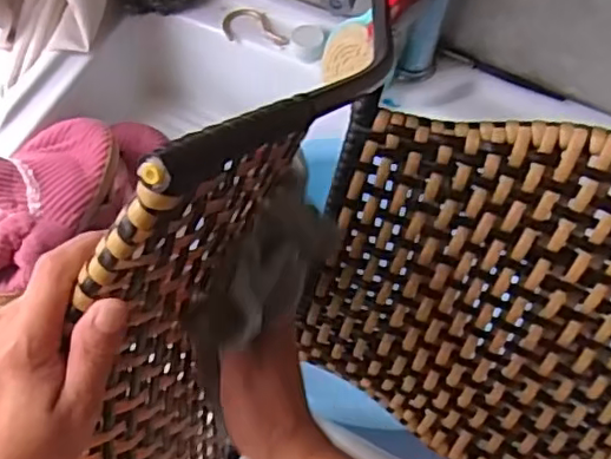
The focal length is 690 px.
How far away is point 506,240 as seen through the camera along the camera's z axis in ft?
1.67

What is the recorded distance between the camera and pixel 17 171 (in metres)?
0.68

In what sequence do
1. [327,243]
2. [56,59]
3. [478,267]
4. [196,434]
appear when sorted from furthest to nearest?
[56,59] → [478,267] → [196,434] → [327,243]

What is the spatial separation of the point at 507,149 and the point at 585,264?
3.85 inches

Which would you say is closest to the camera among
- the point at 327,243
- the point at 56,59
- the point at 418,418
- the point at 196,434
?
the point at 327,243

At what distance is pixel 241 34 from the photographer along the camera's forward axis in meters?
0.87

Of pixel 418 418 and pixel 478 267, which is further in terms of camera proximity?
pixel 418 418

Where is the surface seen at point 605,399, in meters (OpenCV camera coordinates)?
(0.226, 0.129, 0.543)

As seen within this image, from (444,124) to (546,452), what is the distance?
29.2 centimetres

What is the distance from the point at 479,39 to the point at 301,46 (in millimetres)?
205

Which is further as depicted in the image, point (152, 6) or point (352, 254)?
point (152, 6)

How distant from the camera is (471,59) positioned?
0.82 m

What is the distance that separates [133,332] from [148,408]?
84mm

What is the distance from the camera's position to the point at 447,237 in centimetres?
52.3

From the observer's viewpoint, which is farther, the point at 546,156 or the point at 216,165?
the point at 546,156

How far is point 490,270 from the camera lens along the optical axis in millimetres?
527

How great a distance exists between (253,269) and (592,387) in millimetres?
315

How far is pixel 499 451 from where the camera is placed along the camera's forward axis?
61.3 centimetres

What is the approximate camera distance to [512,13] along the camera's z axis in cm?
77.2

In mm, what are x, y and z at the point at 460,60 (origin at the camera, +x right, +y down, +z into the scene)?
(179, -196, 823)

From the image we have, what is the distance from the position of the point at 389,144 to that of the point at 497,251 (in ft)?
0.37

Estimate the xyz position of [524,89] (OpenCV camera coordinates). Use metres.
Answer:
(0.246, -0.159, 0.807)

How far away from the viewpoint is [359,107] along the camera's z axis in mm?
504
